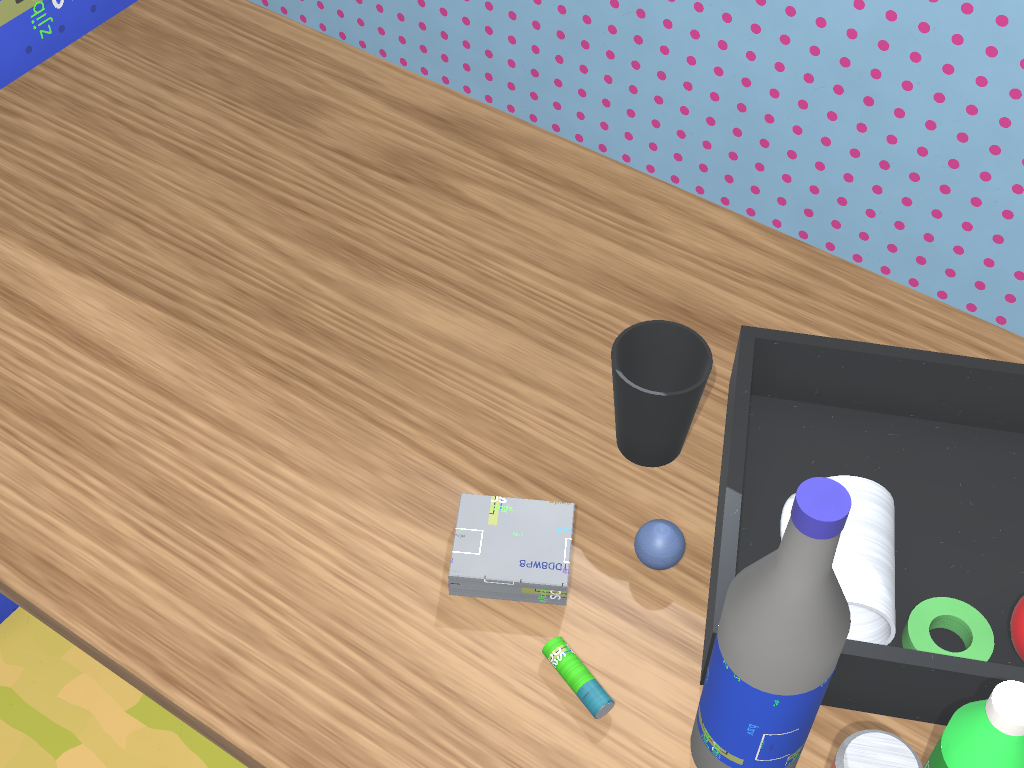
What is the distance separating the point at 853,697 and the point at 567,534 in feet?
0.795

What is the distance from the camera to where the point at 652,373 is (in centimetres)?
111.9

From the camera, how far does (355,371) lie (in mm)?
1185

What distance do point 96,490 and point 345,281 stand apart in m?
0.307

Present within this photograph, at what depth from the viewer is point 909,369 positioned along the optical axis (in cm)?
111.2

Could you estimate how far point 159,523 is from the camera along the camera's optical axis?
107.5 centimetres

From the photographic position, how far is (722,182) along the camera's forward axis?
4.694ft

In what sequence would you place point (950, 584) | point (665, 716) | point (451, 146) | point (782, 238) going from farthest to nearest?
point (451, 146)
point (782, 238)
point (950, 584)
point (665, 716)

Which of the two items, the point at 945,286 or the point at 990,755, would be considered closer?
the point at 990,755

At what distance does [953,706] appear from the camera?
947 mm

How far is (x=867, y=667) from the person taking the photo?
929mm

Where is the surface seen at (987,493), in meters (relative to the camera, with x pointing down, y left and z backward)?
(0.090, -0.392, -1.103)

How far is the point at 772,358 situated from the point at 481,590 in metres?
0.321

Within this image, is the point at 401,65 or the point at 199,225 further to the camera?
the point at 401,65

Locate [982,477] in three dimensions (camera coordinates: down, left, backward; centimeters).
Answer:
(7.8, -39.2, -111.4)

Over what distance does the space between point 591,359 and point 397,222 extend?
0.256 m

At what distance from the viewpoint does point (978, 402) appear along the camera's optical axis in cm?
112.7
